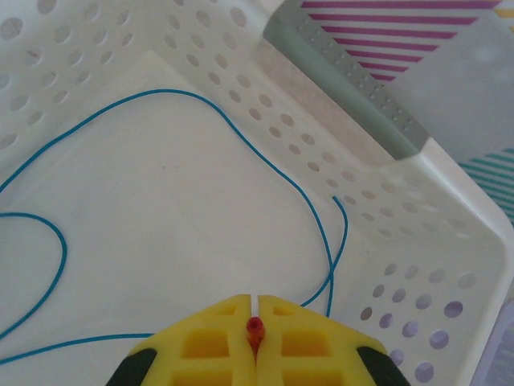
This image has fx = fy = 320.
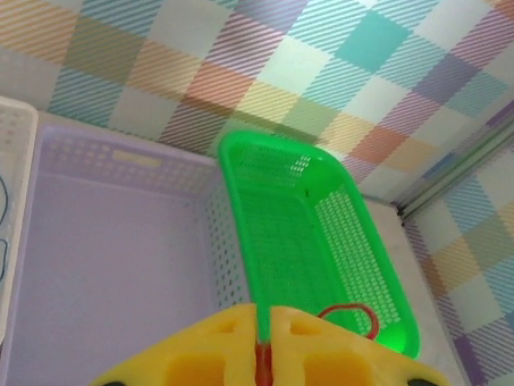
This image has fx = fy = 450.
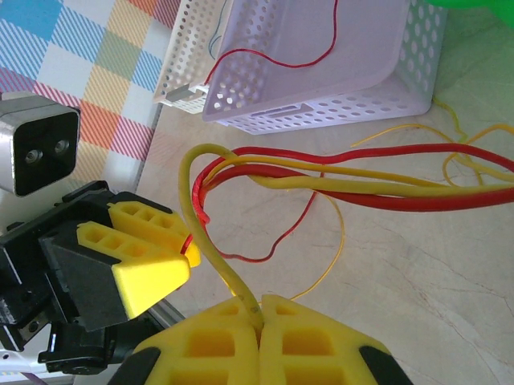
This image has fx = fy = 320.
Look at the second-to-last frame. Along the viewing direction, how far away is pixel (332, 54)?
Somewhere near 66.4 cm.

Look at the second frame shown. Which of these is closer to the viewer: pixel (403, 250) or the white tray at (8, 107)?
The closer one is the white tray at (8, 107).

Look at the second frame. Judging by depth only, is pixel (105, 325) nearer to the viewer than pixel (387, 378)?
no

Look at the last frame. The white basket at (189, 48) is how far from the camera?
I'd say 60.1 cm.

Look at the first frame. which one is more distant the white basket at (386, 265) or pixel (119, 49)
The farther one is the white basket at (386, 265).

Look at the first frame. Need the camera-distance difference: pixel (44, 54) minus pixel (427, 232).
-3.8 cm, approximately.

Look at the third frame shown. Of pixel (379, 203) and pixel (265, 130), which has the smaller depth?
Pixel (379, 203) is nearer the lens.

